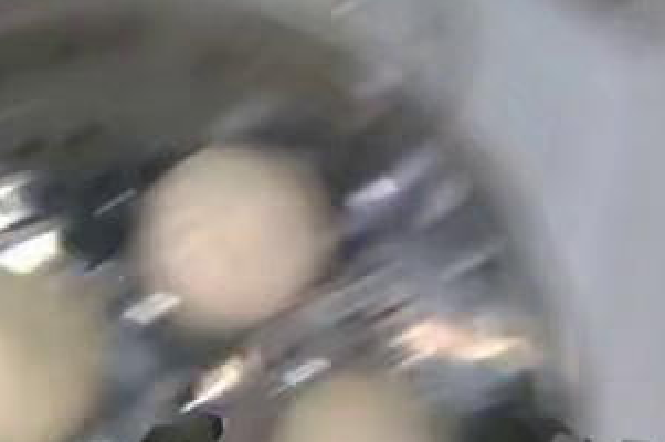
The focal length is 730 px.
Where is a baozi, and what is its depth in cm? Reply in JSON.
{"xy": [230, 235], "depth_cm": 28.1}
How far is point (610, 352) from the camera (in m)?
0.593
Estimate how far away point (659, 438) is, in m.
0.582
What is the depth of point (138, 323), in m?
0.301
